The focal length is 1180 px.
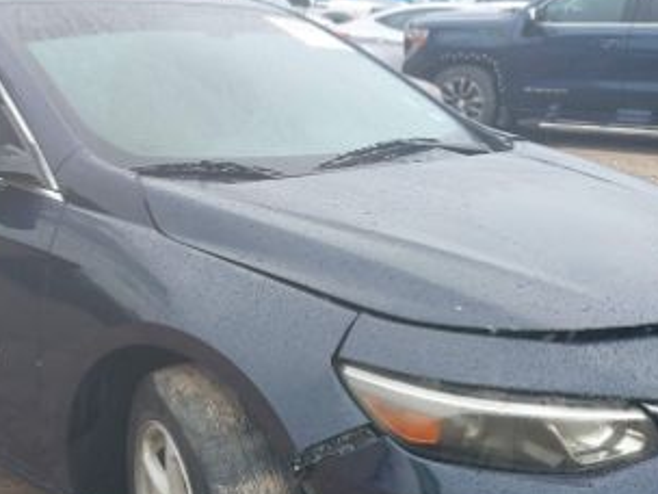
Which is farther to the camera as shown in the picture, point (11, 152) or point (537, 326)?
point (11, 152)

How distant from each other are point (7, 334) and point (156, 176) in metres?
0.61

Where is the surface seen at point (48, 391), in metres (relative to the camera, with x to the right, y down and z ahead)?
(-0.73, 0.37, 3.02)

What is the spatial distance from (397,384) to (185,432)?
1.80 feet

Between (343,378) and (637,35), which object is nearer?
(343,378)

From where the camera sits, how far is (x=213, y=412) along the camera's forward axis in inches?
102

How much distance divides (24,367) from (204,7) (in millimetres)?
1468

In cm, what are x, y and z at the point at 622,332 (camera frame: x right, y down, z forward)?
(60, 18, 244)

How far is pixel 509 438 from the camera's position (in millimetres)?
2293

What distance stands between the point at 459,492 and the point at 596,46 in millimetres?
9772

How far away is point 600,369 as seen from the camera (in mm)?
2345

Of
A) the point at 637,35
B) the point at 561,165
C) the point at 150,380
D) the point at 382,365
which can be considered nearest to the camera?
the point at 382,365

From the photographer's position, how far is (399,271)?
2514 millimetres

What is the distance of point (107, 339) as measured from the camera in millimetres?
2797

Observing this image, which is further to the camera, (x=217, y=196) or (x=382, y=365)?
(x=217, y=196)

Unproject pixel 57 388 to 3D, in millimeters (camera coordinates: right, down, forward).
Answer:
(-699, 364, 2986)

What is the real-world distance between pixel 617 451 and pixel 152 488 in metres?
1.16

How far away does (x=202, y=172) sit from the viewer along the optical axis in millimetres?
3042

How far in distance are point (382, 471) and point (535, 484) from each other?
29 cm

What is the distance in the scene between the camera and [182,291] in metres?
2.65

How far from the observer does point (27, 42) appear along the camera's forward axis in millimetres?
3358

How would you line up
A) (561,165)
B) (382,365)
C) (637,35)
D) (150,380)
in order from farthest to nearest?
(637,35)
(561,165)
(150,380)
(382,365)

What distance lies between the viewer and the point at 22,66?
3259 millimetres
